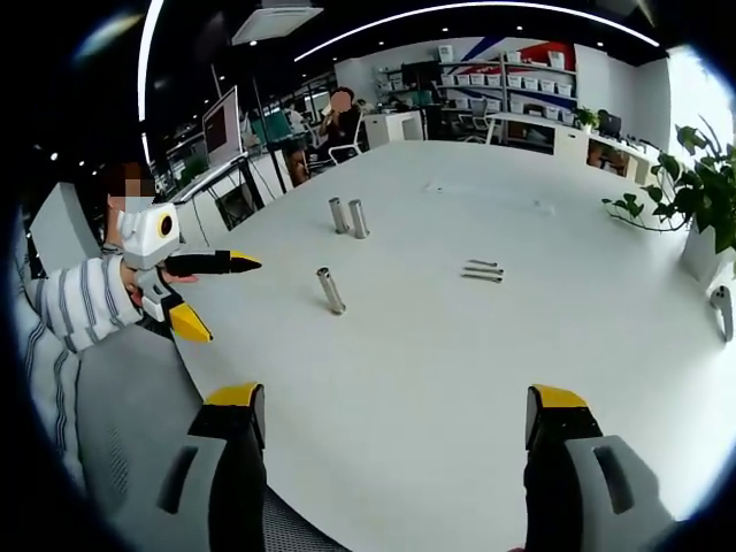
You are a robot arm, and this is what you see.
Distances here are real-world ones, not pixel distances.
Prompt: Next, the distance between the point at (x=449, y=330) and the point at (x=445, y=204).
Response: Close to 30.5 centimetres.

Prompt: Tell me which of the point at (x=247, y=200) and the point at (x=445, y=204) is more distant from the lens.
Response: The point at (x=247, y=200) sits farther back.

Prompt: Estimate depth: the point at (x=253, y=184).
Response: About 82.7 centimetres.

